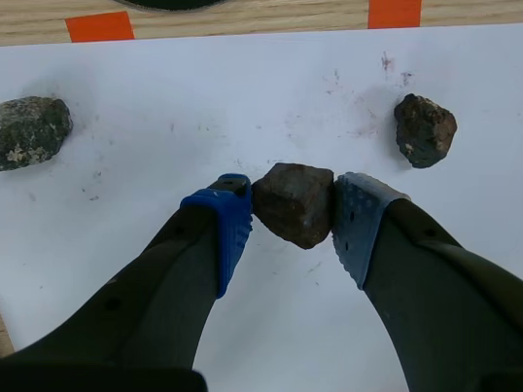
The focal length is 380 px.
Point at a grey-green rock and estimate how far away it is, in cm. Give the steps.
Position in the image: (26, 133)
Endpoints: (18, 99), (33, 164)
Apparent span = sqrt((33 - 18)^2 + (164 - 99)^2) = 67 px
Physical span ≈ 2.2 cm
Distance from the camera = focal length * physical span / apparent span = 380 * 2.2 / 67 = 12.5 cm
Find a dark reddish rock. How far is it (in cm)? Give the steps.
Position in the image: (424, 129)
Endpoints: (407, 158), (435, 102)
Apparent span = sqrt((435 - 407)^2 + (158 - 102)^2) = 63 px
Physical span ≈ 2.3 cm
Distance from the camera = focal length * physical span / apparent span = 380 * 2.3 / 63 = 13.9 cm
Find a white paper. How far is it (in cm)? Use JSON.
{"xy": [190, 80], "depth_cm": 13.4}
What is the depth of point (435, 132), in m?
0.13
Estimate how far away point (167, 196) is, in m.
0.15
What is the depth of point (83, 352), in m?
0.07
